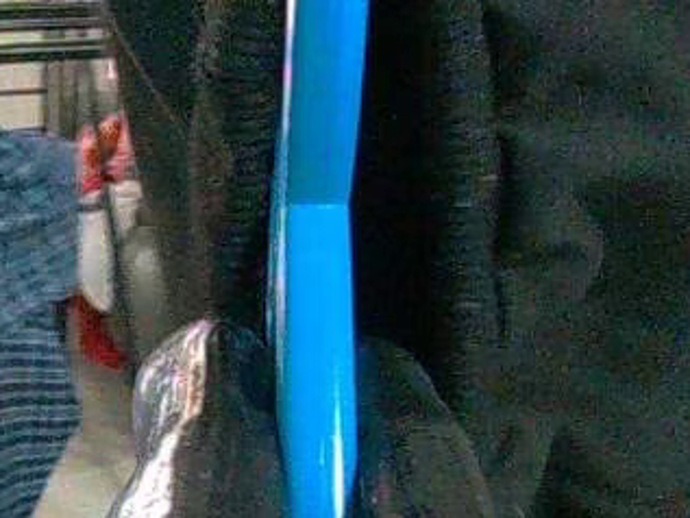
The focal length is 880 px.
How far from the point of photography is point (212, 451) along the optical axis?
6.8 centimetres

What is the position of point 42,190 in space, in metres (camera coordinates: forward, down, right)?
(0.791, -0.063, -0.277)

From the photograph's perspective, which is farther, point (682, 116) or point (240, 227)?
point (682, 116)

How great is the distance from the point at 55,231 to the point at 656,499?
2.489ft

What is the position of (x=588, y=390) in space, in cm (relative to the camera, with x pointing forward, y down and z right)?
(13.4, 2.0, 3.5)

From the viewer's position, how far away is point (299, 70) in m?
0.081

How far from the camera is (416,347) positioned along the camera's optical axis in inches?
4.01

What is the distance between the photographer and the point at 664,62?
0.130m

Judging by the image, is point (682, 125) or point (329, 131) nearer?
point (329, 131)

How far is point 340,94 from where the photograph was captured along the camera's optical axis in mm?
81

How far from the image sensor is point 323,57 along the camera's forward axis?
81 millimetres

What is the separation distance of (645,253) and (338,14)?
0.234ft

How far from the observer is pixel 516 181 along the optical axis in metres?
0.114

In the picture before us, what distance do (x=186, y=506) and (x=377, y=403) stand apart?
0.021m

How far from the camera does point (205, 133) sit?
9.4 centimetres

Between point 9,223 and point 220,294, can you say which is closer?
point 220,294

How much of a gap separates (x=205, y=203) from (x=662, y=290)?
2.87 inches

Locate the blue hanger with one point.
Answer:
[318,151]
